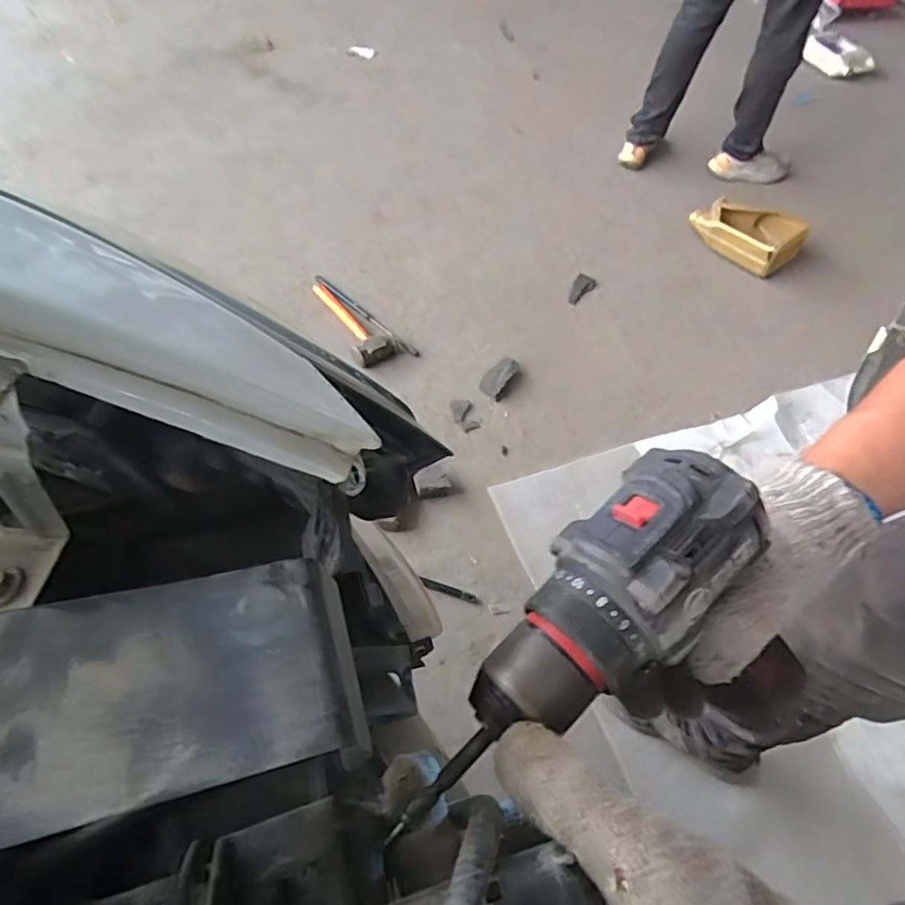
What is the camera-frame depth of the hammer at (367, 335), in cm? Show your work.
Edges: (318, 281), (371, 368)
Physical size parallel to the image plane ≈ 25.7 cm
Apparent size = √((371 − 318)² + (368 − 281)²) = 102 px
Focal length ≈ 600 px
Depth = focal length × physical size ÷ apparent size = 600 × 25.7 ÷ 102 = 151.2 cm
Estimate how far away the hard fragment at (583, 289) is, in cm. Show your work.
Edges: (568, 302), (593, 277)
Physical size parallel to the image plane ≈ 9.9 cm
Apparent size = √((593 − 568)² + (302 − 277)²) = 35 px
Depth = focal length × physical size ÷ apparent size = 600 × 9.9 ÷ 35 = 169.7 cm
